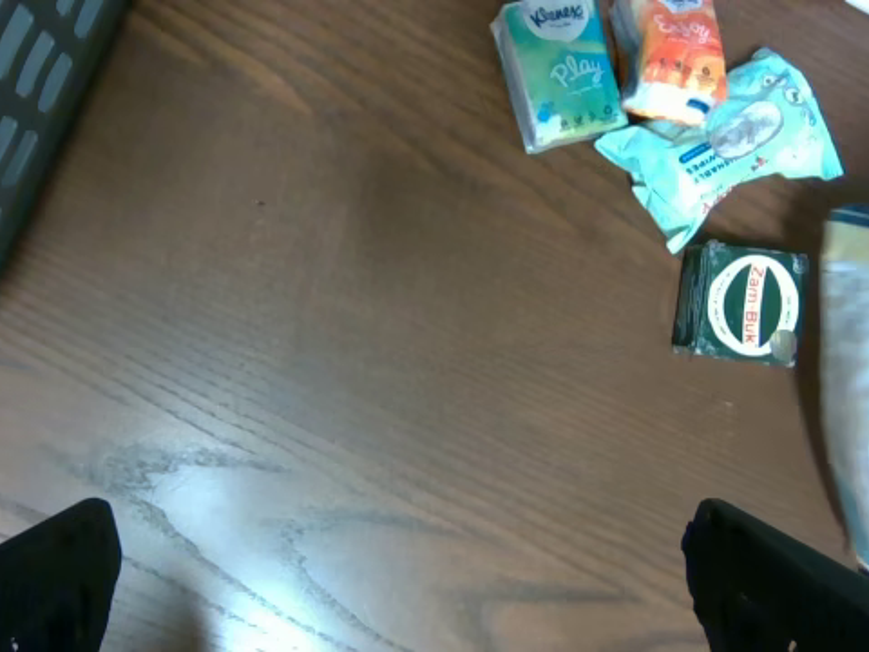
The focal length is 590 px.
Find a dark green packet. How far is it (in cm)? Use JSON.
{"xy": [741, 287], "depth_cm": 32.2}
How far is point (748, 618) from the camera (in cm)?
8.1
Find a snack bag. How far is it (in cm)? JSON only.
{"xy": [665, 28], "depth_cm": 29.0}
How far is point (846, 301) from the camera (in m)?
0.339
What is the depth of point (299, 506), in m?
0.320
